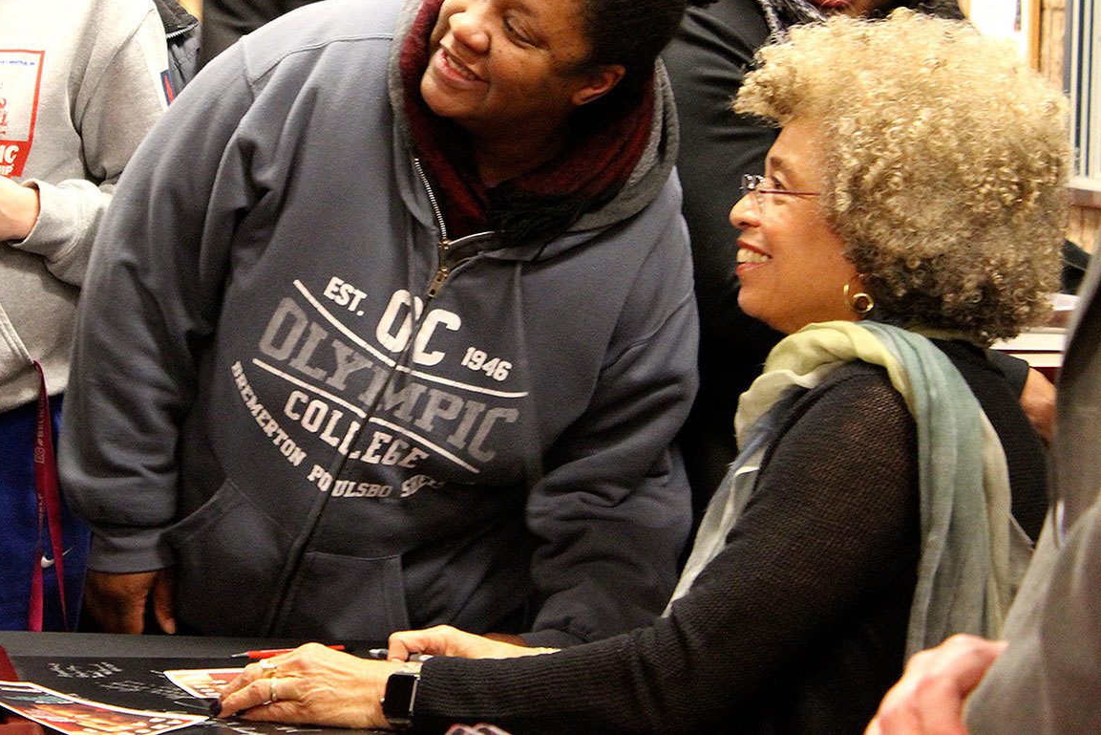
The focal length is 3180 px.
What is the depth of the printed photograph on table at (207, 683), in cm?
291.9
